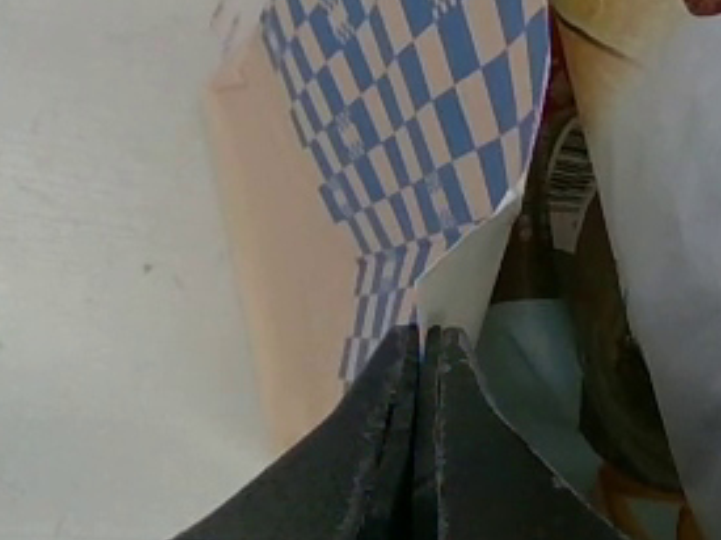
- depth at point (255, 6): 39.2 centimeters
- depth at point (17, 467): 37.5 centimeters
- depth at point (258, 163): 38.9 centimeters
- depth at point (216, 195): 38.7 centimeters
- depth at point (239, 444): 38.5 centimeters
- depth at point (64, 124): 38.1 centimeters
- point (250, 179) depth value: 38.9 centimeters
